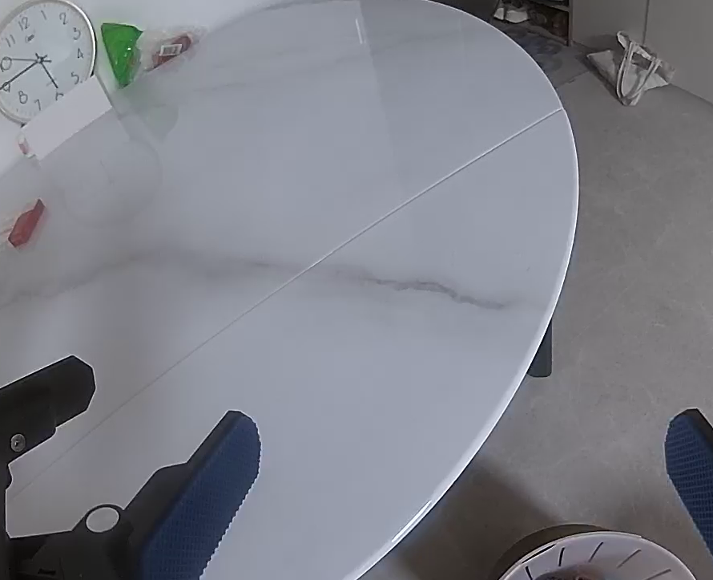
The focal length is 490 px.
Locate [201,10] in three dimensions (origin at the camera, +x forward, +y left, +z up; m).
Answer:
(0.945, 0.379, 0.609)

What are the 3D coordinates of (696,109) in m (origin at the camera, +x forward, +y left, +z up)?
(1.526, -1.317, 0.732)

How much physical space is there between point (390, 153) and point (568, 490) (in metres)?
0.816

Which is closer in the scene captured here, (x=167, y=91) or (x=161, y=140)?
(x=161, y=140)

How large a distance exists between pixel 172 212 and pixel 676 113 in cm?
184.4

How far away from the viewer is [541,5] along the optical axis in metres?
2.022

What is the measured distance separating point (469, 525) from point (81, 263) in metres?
0.878

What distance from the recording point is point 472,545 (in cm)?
92.3

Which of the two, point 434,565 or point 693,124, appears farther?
point 693,124

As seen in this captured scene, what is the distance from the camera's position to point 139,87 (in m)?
0.898

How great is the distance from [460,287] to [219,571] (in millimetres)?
301

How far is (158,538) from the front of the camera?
0.076 metres

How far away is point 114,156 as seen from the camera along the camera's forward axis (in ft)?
2.406

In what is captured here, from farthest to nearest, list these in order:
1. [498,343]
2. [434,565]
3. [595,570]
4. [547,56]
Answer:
1. [547,56]
2. [434,565]
3. [595,570]
4. [498,343]

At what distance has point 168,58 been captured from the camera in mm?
953

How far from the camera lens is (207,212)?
561 mm

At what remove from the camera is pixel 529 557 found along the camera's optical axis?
1.472ft

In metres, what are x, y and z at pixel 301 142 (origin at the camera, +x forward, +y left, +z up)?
(0.598, 0.073, 0.182)

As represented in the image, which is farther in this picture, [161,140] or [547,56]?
[547,56]

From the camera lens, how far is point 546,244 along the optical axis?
16.22 inches

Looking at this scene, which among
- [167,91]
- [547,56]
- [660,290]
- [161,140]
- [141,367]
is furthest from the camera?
[547,56]

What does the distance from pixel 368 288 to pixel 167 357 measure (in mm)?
205

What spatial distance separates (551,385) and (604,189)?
71.4 cm
